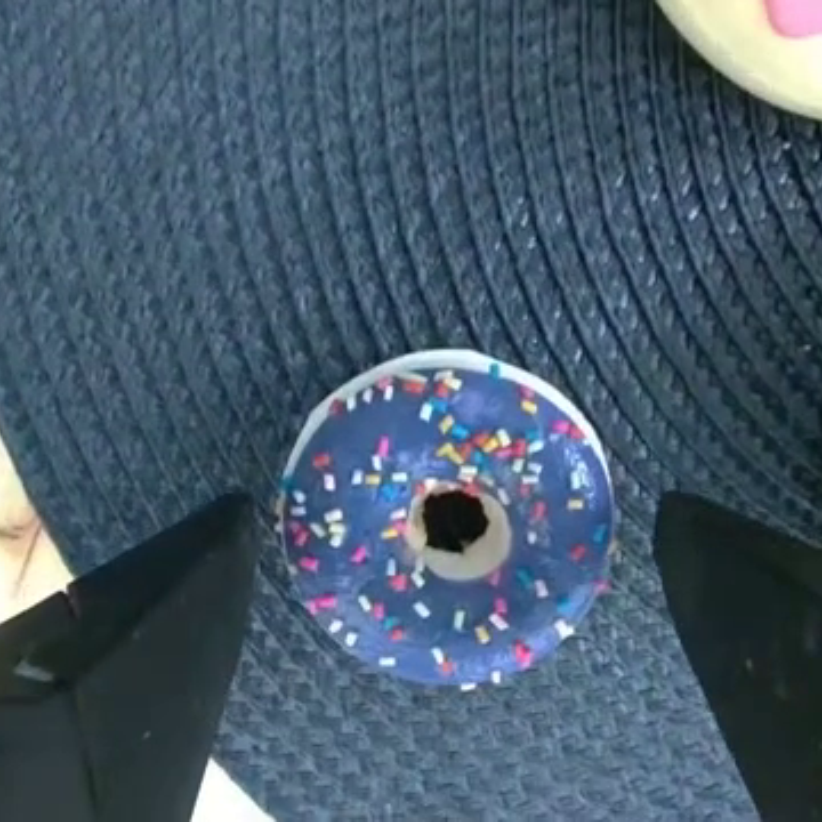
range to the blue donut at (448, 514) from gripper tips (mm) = 6
